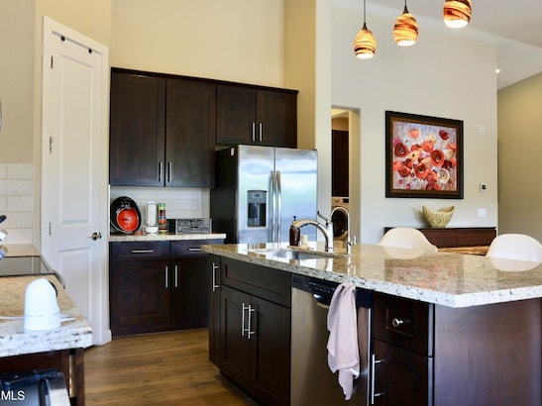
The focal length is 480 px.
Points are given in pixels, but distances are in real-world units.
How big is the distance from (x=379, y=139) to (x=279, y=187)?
210 centimetres

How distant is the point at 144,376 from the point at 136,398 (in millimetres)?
374

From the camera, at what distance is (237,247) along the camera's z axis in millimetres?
3263

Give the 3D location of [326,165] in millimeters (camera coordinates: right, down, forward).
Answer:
(592, -396, 5159)

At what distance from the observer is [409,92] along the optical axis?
6503 mm

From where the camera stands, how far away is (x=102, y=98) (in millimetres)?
4028

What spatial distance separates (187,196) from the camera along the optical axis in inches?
199

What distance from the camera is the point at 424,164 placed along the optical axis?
21.7 feet

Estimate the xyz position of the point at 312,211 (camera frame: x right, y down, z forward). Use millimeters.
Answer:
(425, 86, 4939)

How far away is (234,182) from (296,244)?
170 centimetres

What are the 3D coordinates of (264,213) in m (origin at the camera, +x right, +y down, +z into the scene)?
(-0.07, 0.10, 4.73)

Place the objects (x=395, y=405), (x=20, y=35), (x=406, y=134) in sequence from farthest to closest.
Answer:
(x=406, y=134) > (x=20, y=35) > (x=395, y=405)

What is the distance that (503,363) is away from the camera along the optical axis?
1741 mm

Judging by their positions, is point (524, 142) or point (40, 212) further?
point (524, 142)

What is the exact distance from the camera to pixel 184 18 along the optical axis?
16.6 feet

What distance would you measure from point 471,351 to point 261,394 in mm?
1365

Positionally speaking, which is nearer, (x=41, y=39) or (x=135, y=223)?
(x=41, y=39)

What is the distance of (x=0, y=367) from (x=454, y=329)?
133 cm

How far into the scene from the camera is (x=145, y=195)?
4.83 meters

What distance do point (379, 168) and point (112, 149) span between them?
3369 millimetres

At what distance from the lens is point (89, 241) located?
12.9 ft

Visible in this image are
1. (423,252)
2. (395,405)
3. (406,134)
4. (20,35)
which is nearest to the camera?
(395,405)

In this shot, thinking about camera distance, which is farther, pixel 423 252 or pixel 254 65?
pixel 254 65
